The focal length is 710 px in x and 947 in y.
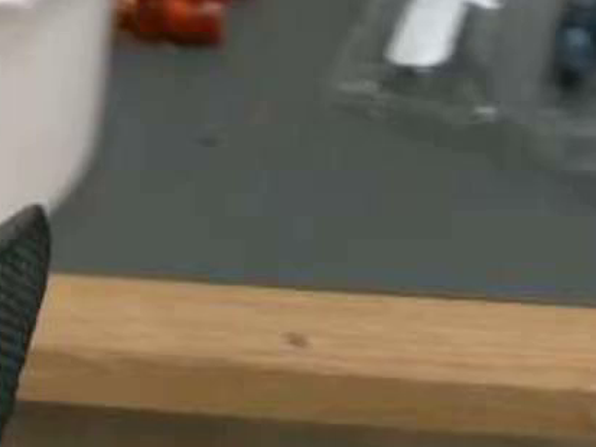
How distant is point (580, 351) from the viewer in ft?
0.95

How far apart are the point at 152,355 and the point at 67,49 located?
91 millimetres

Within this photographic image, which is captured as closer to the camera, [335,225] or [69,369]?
[69,369]

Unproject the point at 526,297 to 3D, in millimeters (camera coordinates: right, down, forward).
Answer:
(97, 23, 306)

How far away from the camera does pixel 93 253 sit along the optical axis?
0.29m

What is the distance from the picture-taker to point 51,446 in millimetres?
1137

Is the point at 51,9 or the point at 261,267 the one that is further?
the point at 261,267

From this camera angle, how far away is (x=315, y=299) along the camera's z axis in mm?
288

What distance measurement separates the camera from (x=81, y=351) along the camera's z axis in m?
0.26

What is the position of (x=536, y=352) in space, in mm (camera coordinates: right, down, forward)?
(94, 38, 285)

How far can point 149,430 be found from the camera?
118.1 centimetres

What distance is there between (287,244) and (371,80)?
136 millimetres

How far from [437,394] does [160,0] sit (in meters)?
0.24

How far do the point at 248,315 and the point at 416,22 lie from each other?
8.04 inches

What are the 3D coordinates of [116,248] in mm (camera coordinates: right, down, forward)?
(-76, 8, 291)

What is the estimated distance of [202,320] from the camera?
27.3 cm

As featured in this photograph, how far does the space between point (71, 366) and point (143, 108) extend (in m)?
0.13

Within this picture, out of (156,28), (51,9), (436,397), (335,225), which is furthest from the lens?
(156,28)

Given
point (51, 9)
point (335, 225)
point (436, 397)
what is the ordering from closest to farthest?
point (51, 9), point (436, 397), point (335, 225)

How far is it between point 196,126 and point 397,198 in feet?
0.34

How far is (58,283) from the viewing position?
275mm

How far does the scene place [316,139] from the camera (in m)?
0.36

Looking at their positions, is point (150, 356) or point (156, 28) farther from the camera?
point (156, 28)
